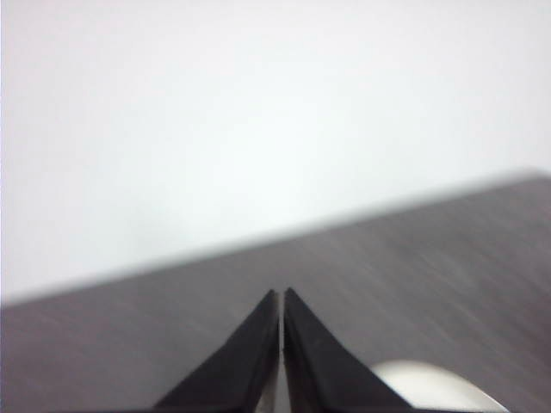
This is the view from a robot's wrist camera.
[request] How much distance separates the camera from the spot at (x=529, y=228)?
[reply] Roughly 839 mm.
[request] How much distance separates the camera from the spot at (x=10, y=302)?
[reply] Roughly 677 mm.
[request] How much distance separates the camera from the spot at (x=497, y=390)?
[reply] Roughly 505 mm.
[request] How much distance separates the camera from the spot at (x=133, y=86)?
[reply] Roughly 609 mm.
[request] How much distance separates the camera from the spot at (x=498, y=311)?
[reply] Roughly 630 mm.
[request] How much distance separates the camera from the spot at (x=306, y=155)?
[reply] Roughly 785 mm.
